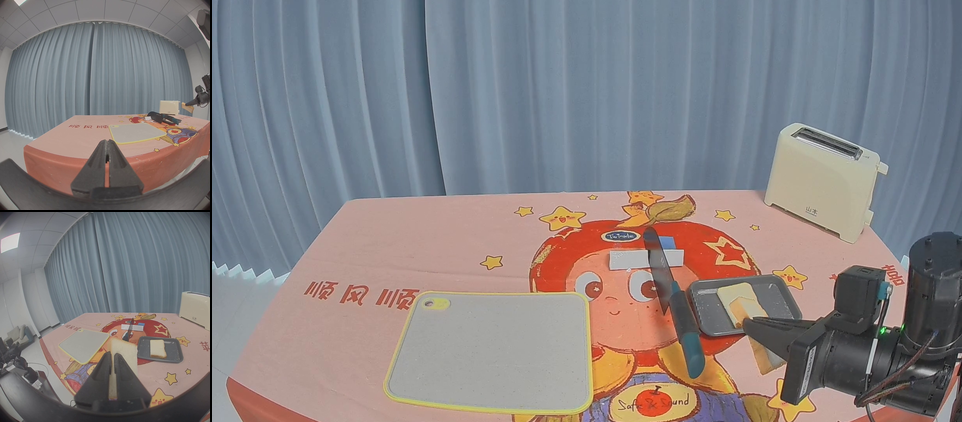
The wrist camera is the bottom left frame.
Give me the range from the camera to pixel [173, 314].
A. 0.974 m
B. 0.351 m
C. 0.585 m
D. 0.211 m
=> B
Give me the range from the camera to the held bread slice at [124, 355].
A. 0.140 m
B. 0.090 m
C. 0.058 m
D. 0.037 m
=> B
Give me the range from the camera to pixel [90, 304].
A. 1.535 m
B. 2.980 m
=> A
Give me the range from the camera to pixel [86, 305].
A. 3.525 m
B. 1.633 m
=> B
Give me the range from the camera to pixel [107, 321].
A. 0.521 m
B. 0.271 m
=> A
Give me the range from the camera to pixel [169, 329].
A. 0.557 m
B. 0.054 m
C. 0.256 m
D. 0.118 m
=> C
